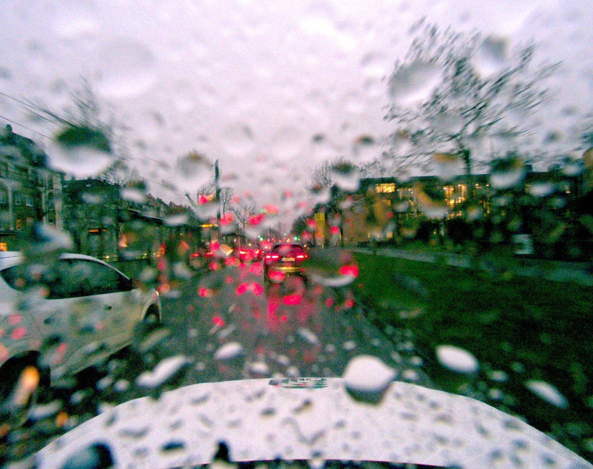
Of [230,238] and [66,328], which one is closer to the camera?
[66,328]

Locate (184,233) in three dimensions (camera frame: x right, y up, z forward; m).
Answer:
(-6.82, 0.02, 21.52)

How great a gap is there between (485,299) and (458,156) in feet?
20.9

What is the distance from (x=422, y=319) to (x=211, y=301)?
5577 millimetres

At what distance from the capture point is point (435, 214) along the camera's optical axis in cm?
4193

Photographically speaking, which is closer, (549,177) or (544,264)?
(544,264)

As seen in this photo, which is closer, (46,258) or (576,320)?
(46,258)

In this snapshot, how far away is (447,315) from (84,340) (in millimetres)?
5374

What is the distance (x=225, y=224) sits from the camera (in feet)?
117

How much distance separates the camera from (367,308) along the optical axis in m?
7.55

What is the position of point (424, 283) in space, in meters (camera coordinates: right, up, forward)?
(3.81, -1.44, 10.66)

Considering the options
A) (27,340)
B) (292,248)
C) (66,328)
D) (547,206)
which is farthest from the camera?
(547,206)

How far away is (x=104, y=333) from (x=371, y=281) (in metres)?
9.39

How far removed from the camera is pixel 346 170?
24.1 m

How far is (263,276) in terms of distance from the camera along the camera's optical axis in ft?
42.3

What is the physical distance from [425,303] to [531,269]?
7.96 metres

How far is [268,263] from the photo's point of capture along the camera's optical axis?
13.0m

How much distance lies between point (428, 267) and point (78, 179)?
1002 inches

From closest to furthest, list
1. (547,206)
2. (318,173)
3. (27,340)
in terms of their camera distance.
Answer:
1. (27,340)
2. (547,206)
3. (318,173)

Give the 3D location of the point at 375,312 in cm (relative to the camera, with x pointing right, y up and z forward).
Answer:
(158, -156, 718)

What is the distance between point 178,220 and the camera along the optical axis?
17.6 metres

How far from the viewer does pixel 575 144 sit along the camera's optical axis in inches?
735

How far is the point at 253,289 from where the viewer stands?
1270 cm
